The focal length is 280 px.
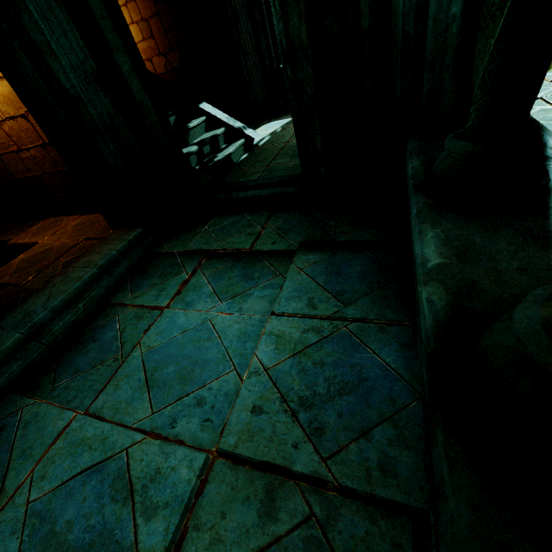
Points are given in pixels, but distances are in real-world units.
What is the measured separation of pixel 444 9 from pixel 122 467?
116 inches

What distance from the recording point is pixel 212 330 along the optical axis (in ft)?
6.69

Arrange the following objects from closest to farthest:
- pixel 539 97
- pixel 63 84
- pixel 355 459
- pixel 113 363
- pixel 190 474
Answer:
pixel 355 459 < pixel 190 474 < pixel 113 363 < pixel 63 84 < pixel 539 97

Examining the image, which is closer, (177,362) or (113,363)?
(177,362)

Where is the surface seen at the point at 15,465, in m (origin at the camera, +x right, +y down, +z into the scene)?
(-1.48, 1.07, 1.56)

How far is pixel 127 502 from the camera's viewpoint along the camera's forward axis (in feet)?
4.21

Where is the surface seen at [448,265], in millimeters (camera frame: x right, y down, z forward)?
(558, -35, 890)

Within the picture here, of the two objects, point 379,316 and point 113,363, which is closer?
point 379,316

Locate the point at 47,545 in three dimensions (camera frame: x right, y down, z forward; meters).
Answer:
(-1.02, 1.20, 1.23)

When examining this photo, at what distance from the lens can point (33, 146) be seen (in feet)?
13.2

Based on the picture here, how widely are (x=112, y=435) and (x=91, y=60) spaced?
10.4ft

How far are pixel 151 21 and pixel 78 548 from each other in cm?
996

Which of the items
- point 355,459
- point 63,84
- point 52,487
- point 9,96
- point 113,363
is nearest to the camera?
point 355,459

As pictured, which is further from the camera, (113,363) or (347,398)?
(113,363)

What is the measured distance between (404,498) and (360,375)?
521mm

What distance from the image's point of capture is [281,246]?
2670mm

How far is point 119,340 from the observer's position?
225 cm

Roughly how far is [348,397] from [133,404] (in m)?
1.32

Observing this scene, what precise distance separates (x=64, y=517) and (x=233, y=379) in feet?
3.19

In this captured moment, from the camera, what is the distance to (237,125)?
202 inches

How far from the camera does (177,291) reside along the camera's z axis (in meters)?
2.53

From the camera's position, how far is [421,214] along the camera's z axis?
3.77 feet

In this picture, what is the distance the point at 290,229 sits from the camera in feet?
9.40
